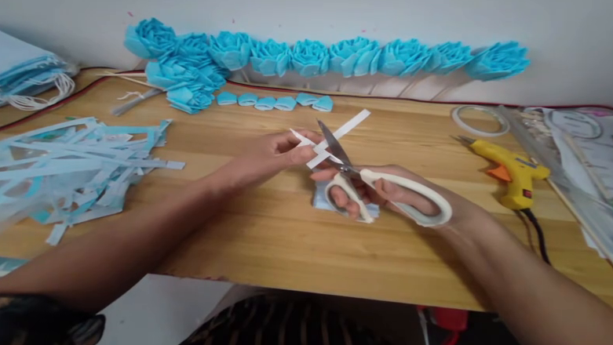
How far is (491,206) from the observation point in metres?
0.356

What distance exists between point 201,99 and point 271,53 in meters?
0.145

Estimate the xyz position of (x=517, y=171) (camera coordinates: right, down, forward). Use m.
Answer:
(0.289, -0.005, 0.364)

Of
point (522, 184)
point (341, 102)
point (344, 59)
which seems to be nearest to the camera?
point (344, 59)

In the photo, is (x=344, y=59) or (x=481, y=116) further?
(x=481, y=116)

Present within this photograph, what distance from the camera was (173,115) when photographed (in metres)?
0.366

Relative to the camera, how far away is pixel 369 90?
0.439m

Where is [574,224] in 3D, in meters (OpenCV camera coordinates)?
(0.344, 0.084, 0.362)

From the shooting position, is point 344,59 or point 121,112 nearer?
point 344,59

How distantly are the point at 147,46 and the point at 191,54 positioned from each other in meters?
0.066

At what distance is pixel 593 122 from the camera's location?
432mm

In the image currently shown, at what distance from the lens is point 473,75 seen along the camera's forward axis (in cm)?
35.6

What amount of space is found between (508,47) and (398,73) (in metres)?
0.144

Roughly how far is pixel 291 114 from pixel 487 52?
0.294m

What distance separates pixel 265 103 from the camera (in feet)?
1.283

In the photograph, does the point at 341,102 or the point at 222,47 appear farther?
the point at 341,102

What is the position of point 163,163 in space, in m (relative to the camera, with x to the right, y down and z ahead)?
(-0.195, -0.016, 0.324)

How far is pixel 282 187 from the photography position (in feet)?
1.112

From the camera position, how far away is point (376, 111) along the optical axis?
0.425m

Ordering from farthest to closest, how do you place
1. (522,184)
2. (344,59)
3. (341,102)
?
(341,102) > (522,184) > (344,59)

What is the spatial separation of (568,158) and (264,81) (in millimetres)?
508

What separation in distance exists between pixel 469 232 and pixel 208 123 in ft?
1.210

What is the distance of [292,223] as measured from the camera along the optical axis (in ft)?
1.006
